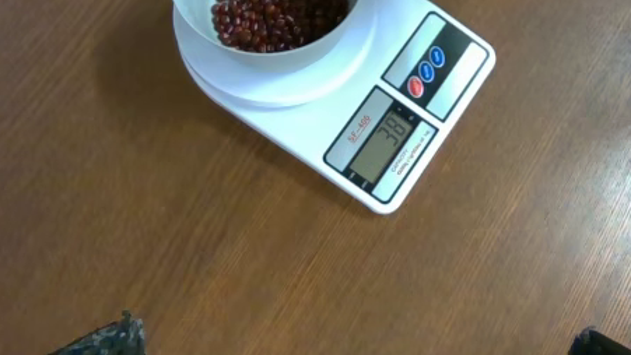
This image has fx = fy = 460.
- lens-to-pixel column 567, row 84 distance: 333 mm
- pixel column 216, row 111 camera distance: 353 mm
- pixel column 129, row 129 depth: 355 mm
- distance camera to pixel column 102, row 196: 344 mm
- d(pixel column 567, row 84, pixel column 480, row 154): 91 mm
